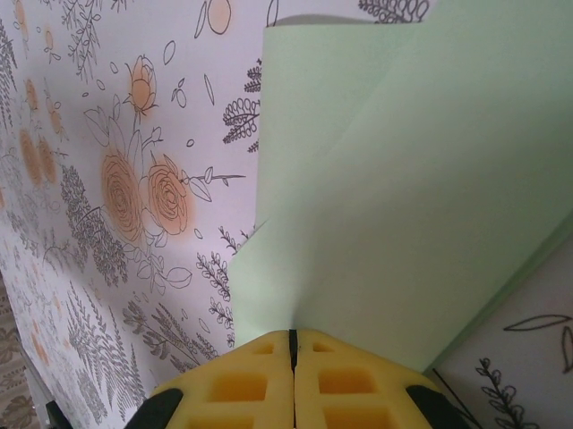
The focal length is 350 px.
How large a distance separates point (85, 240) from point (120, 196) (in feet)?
0.233

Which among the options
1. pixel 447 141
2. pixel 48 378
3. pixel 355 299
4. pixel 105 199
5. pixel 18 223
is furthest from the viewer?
pixel 48 378

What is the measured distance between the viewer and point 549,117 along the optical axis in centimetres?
4.8

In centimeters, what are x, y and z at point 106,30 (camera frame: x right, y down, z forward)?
(-6.8, -6.8, 12.8)

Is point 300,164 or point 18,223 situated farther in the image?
point 18,223

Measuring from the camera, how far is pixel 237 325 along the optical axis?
0.113 m

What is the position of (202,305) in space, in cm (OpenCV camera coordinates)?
(-3.1, 3.3, 12.6)

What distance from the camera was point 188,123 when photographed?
0.348 feet

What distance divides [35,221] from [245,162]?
10.75 inches

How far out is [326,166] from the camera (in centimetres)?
7.5

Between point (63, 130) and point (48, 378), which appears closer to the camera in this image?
point (63, 130)

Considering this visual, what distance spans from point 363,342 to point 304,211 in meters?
0.033

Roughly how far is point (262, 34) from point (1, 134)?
32.0 centimetres

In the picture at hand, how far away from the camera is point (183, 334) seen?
0.470 ft

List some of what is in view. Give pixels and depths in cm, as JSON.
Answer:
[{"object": "paper plane", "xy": [403, 179], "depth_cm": 6.4}]

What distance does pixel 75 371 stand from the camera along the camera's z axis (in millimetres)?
316

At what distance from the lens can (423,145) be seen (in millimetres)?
60

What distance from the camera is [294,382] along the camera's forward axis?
2.59 inches
